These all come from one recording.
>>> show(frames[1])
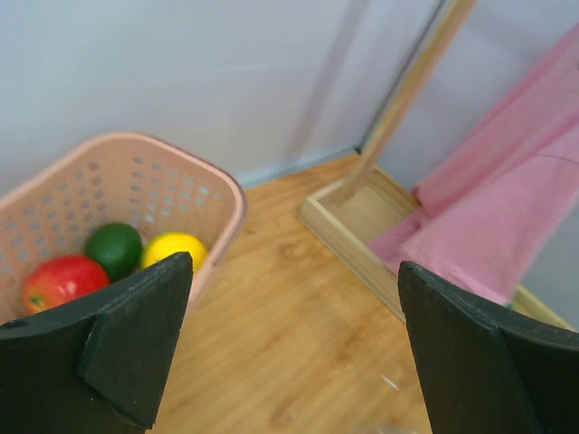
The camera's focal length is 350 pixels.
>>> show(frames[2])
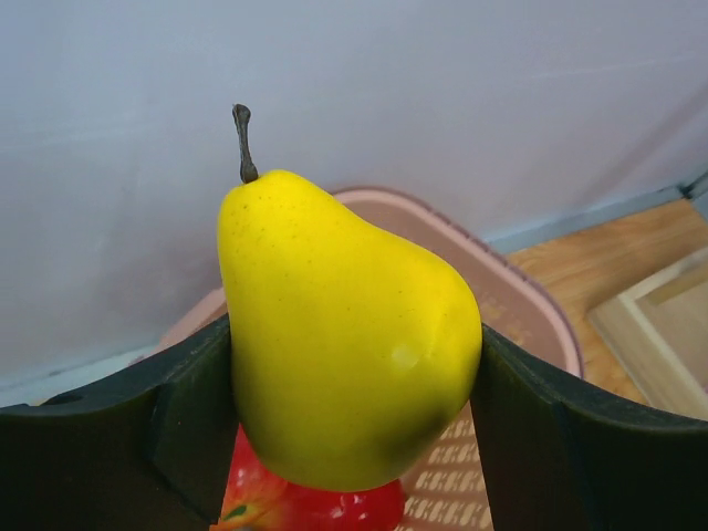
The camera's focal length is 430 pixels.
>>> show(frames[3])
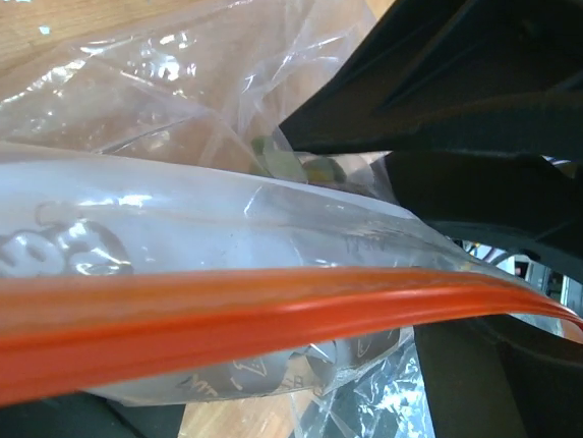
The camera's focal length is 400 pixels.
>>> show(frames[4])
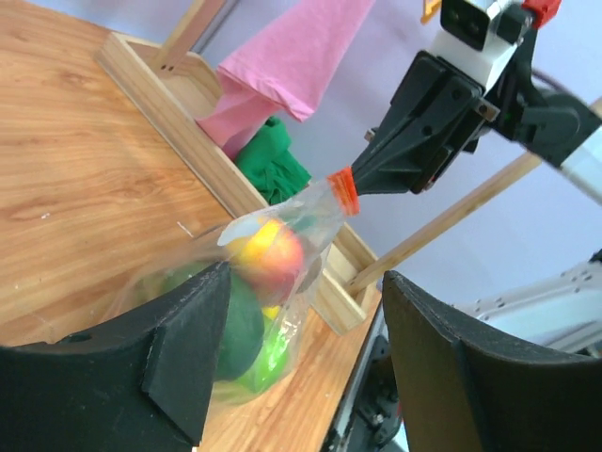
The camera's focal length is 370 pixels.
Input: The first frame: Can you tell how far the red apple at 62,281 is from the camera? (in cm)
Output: approx. 37 cm
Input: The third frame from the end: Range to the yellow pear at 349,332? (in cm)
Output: approx. 10 cm
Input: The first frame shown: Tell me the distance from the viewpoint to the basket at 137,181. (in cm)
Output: approx. 46 cm
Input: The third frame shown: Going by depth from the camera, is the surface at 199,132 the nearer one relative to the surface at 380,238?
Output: no
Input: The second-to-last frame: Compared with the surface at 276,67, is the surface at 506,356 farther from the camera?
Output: no
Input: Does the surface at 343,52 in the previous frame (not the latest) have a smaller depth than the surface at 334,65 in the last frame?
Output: yes
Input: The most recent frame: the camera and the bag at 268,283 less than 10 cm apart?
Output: no
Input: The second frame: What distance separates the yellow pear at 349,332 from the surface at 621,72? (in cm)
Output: approx. 33 cm
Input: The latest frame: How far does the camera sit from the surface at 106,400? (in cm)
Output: approx. 6 cm
